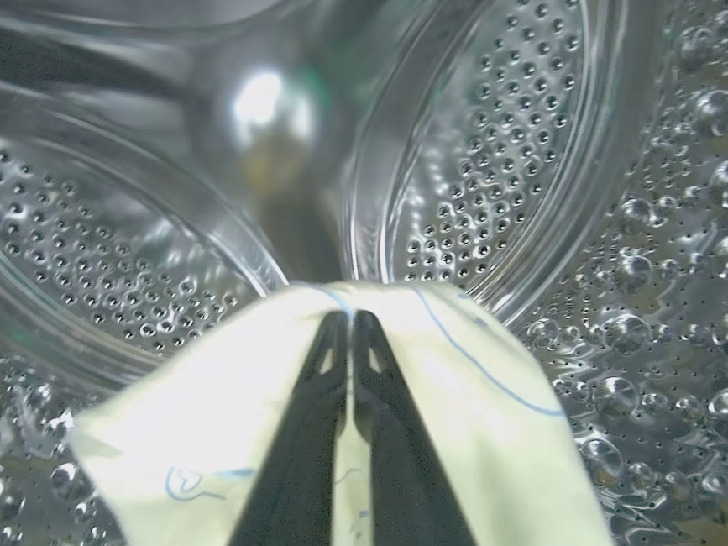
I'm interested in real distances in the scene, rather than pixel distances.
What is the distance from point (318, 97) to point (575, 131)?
188 millimetres

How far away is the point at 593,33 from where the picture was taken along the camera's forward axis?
10.57 inches

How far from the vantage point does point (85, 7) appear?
196mm

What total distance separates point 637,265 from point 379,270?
0.18 metres

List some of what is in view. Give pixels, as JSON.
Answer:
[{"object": "perforated steel drum", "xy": [66, 248]}, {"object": "pale yellow garment", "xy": [218, 406]}]

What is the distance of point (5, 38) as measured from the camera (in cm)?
20.0

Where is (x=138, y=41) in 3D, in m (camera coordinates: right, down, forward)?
(-0.122, -0.126, 0.213)

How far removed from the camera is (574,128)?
11.75 inches

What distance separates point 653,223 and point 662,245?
0.057 feet

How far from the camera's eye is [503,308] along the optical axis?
343 mm

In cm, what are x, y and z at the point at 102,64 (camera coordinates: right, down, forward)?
(-14.6, -11.7, 21.9)

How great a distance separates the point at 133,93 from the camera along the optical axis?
0.762 ft

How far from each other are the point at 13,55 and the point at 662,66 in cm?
38.0

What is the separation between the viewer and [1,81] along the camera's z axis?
0.711 feet

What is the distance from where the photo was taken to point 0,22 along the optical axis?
0.20 m
